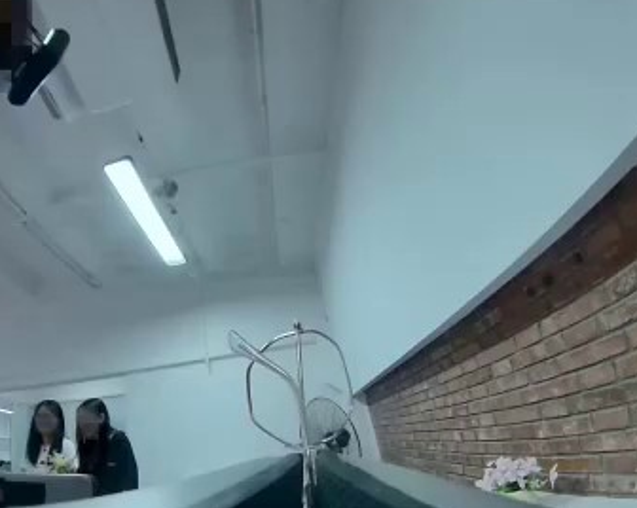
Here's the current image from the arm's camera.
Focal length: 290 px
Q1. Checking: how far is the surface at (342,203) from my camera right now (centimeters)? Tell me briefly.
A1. The surface at (342,203) sits 210.1 cm from the camera.

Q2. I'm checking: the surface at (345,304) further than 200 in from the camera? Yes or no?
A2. no

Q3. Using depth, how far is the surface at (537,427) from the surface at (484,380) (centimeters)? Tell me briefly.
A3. The distance of the surface at (537,427) from the surface at (484,380) is about 28.7 cm.

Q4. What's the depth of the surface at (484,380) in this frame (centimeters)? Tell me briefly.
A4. The camera sees the surface at (484,380) at a depth of 95.0 cm.

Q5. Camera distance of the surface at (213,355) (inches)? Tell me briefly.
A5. The surface at (213,355) is at a depth of 118.5 in.

